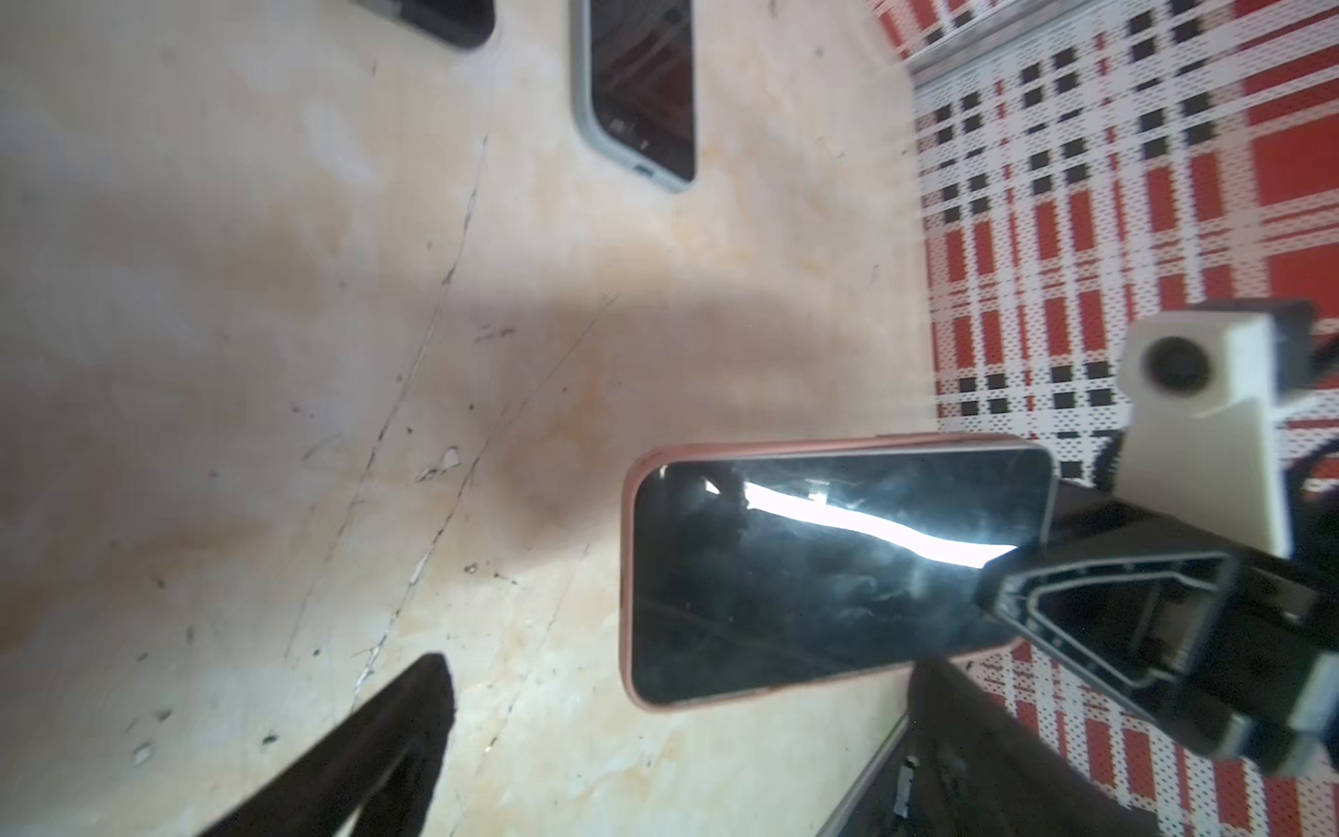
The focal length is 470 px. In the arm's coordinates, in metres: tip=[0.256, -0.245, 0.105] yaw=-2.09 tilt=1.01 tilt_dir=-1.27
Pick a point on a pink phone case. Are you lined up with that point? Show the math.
Pink phone case: at (923, 440)
Going straight down, the gripper lands at: (464, 619)
Gap right in the image ≈ 0.084 m
Gap up in the image ≈ 0.053 m
Image right, in the arm's axes = (cos(yaw), sin(yaw)) = (cos(-2.09), sin(-2.09)) = (-0.496, -0.868)
Image up, in the arm's axes = (-sin(yaw), cos(yaw)) = (0.868, -0.496)
Move = gap right × image right + gap up × image up = 0.084 × (-0.496, -0.868) + 0.053 × (0.868, -0.496) = (0.004, -0.099) m
Goal = tip + move = (0.256, -0.245) + (0.004, -0.099) = (0.260, -0.344) m
Length of the move = √(0.004² + (-0.099)²) = 0.099 m
Lined up (within 0.02 m)? 0.099 ≥ 0.02, so no
